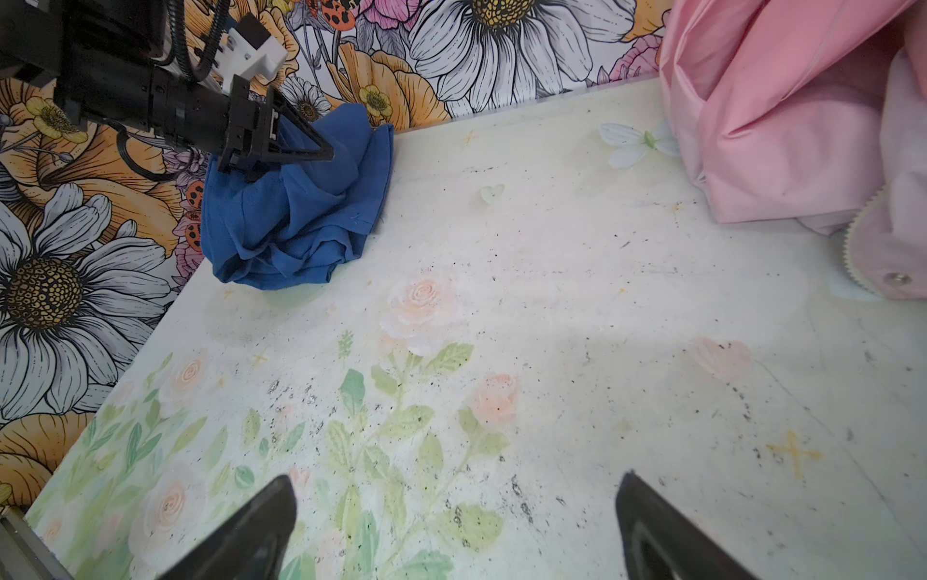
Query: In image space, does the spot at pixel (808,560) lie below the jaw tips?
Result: Yes
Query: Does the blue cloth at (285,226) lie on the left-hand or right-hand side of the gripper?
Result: Left
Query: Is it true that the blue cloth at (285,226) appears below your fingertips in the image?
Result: No
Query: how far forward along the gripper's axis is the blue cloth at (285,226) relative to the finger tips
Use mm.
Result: 372 mm
